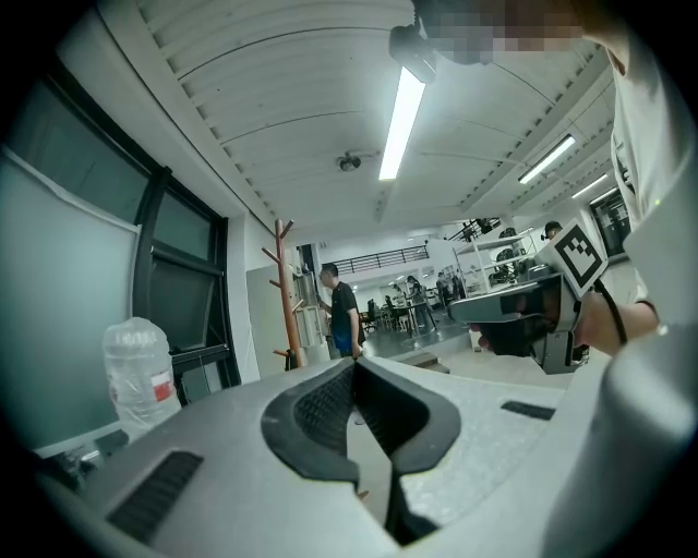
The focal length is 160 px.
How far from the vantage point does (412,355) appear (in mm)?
2711

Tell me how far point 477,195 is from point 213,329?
15.737ft

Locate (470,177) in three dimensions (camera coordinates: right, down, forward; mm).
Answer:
(2112, -1754, 2257)

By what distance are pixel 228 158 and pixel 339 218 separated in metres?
2.093

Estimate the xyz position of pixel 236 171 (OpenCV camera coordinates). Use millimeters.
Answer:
(-1269, -1169, 1431)

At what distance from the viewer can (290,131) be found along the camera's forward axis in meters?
1.215

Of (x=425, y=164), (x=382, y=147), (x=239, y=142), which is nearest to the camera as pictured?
(x=239, y=142)

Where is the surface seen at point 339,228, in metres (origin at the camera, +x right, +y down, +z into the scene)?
(-0.208, -0.942, 3.129)

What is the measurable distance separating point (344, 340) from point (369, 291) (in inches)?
141.35

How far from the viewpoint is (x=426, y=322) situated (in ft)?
13.710

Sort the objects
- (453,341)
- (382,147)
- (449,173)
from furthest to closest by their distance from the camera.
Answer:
(453,341), (449,173), (382,147)

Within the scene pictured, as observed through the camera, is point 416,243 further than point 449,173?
Yes

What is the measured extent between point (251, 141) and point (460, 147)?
2.525 m

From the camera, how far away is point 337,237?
10.218 feet

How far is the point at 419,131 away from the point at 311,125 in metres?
1.176

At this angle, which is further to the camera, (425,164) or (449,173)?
(449,173)

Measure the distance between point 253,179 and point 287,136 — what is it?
2.340ft

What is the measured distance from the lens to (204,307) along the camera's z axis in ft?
4.486

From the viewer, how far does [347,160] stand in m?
1.314

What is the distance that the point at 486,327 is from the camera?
0.164 metres

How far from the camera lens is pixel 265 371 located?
4.643 feet

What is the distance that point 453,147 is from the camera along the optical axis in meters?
1.640

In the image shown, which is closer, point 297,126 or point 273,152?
point 297,126
